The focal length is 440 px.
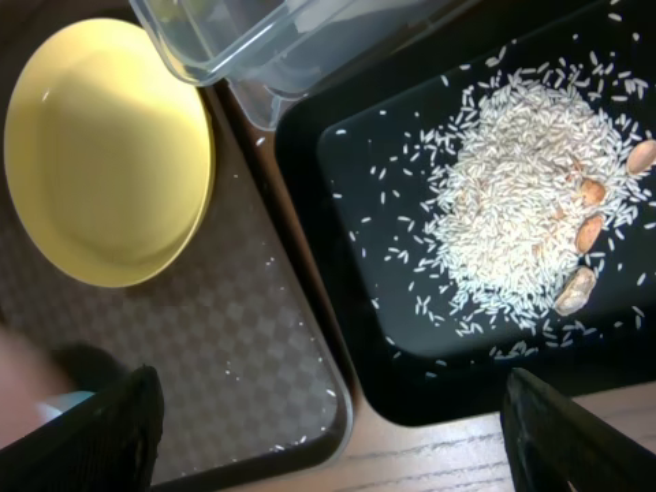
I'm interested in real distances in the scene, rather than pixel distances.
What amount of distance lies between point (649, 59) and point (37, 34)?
0.41 m

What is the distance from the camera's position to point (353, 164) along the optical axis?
0.27m

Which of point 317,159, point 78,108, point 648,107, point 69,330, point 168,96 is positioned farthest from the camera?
point 69,330

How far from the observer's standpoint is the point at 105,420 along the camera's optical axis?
81 millimetres

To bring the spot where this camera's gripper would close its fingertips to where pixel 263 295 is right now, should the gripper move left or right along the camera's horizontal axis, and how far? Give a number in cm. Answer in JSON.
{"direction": "left", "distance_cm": 4.4}

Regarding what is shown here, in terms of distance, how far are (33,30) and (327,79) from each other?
249 mm

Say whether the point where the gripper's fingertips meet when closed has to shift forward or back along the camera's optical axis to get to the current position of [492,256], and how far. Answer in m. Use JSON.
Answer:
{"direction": "forward", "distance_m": 0.153}

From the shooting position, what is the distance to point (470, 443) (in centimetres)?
26.8

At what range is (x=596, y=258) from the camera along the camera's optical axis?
0.23m

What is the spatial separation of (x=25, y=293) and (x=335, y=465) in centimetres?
29.5

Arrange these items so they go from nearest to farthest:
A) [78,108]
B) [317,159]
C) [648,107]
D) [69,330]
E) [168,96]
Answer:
1. [648,107]
2. [317,159]
3. [168,96]
4. [78,108]
5. [69,330]

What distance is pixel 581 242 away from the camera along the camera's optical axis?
0.763ft

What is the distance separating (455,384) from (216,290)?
17.0cm

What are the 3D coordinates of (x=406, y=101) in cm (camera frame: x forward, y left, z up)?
(25.4, -4.5, 8.3)

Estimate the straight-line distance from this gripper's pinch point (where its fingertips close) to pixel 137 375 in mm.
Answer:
42

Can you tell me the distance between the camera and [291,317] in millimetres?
297

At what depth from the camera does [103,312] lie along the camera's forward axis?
35.0 cm

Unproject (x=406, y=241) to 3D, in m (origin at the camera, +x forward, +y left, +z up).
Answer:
(0.265, -0.047, 0.003)

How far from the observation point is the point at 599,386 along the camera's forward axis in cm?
21.5

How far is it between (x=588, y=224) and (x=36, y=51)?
0.40 metres

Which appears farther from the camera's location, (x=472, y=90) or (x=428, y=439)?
(x=428, y=439)

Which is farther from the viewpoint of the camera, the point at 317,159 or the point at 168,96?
the point at 168,96

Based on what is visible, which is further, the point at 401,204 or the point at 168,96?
the point at 168,96

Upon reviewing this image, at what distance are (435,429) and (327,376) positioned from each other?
75mm

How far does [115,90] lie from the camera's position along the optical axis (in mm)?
317

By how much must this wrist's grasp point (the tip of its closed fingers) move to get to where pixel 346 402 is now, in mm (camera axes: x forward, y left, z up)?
(191, -12, -66)

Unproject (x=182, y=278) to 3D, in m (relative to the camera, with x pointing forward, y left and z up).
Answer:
(0.321, 0.105, -0.023)
